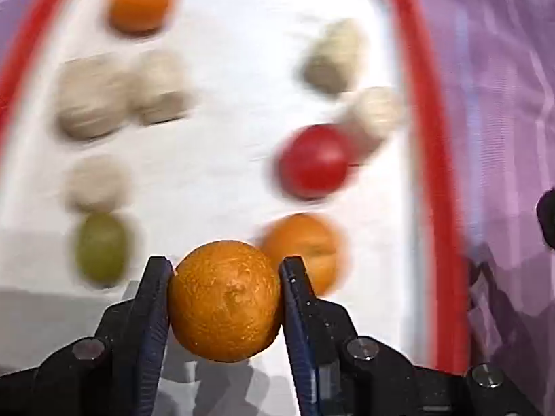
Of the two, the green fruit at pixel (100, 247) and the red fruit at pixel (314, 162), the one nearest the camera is the green fruit.
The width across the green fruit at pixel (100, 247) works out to 2.2 cm.
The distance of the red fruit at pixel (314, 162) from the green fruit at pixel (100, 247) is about 9.2 cm.
